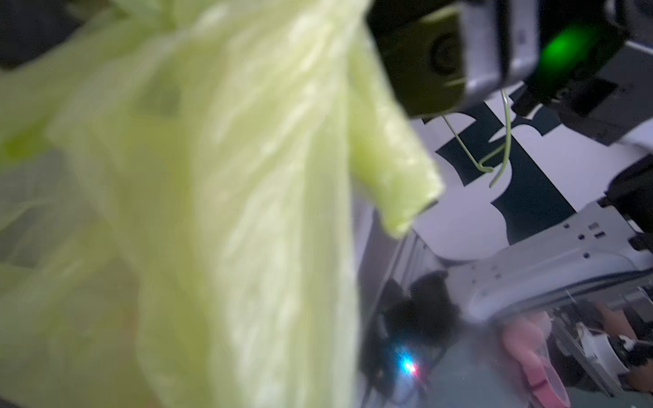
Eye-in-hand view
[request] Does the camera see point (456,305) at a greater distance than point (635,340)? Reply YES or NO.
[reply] NO
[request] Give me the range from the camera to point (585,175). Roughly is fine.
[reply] 616 mm
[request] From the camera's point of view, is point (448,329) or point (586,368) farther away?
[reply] point (586,368)
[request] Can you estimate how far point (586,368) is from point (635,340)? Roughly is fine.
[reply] 182 mm
